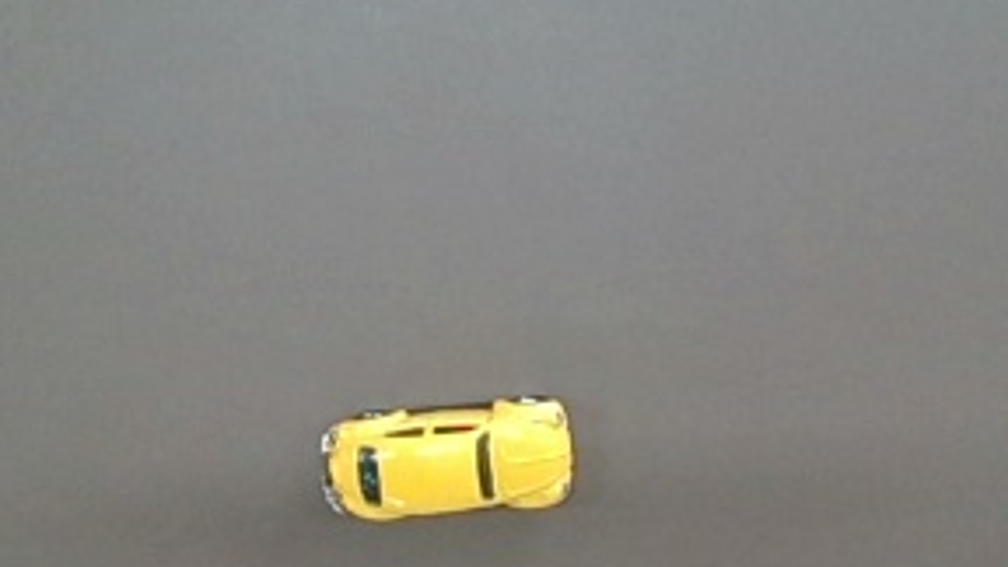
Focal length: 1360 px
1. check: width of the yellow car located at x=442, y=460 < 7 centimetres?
yes
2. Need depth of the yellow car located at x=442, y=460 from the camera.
Looks like 0.579 metres.
